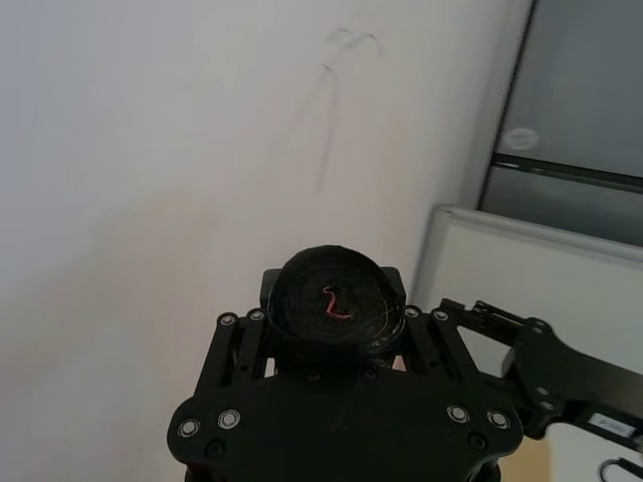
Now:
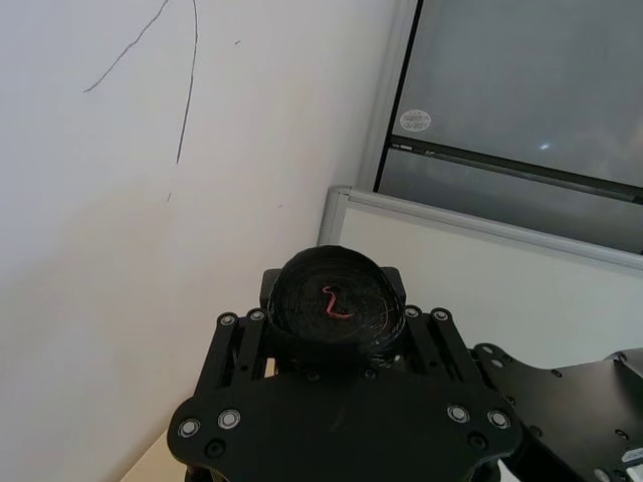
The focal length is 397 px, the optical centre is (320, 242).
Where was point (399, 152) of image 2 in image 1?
[505, 170]
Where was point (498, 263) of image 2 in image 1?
[608, 284]
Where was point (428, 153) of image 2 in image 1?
[536, 170]
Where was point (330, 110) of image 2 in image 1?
[433, 140]
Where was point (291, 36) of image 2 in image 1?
[401, 90]
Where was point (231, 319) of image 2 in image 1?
on the gripper
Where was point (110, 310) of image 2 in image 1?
hidden
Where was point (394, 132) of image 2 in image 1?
[499, 150]
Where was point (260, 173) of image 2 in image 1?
[373, 199]
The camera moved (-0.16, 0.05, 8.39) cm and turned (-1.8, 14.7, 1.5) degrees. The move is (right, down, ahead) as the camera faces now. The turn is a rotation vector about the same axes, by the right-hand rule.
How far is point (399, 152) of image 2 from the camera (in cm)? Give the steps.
In image 1: (505, 170)
Lens distortion: small
Without the rotation = (505, 170) rotated by (1.8, -14.7, -1.5) degrees = (391, 160)
Disparity in x = 391 − 399 = -8 px, too small to triangulate
Depth by eye ≈ 98.2 cm
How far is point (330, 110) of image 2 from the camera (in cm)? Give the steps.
In image 1: (433, 140)
Lens distortion: small
Without the rotation = (433, 140) rotated by (1.8, -14.7, -1.5) degrees = (326, 129)
Disparity in y = 129 − 110 = 19 px
Pixels from centre = 129 − 242 = -113 px
Depth = (focal length × move down − pixels from centre × move ahead) / disparity = (397 × 0.05 − (-113) × 8.39) / 19 = (19.85 − (-948.07)) / 19 = 967.92 / 19 = 50.9 cm
